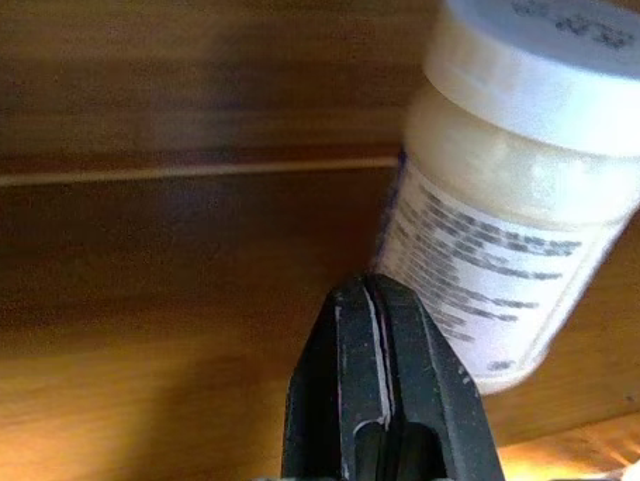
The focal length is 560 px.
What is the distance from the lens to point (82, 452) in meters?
0.131

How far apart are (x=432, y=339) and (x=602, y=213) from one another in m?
0.052

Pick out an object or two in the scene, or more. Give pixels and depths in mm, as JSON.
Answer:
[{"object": "bottle", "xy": [542, 196], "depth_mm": 108}]

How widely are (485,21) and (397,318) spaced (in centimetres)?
6.2

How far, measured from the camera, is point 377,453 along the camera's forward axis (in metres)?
0.072

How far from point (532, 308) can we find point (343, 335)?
6.3cm

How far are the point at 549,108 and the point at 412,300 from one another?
0.142 ft

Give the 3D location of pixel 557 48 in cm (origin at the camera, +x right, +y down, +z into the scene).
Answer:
(4.4, -3.6, 10.3)

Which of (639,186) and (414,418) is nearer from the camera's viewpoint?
(414,418)

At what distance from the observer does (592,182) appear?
4.23 inches

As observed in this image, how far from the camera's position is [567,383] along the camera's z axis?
15.9cm

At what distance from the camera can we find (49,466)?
0.127 metres

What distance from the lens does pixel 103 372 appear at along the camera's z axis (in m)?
0.149

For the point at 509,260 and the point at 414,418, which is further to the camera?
the point at 509,260

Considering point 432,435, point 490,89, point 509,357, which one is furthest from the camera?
point 509,357

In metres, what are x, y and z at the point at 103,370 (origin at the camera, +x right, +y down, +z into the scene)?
(-0.059, 0.035, 0.149)

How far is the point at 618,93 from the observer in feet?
0.318

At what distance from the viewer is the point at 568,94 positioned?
0.321 feet
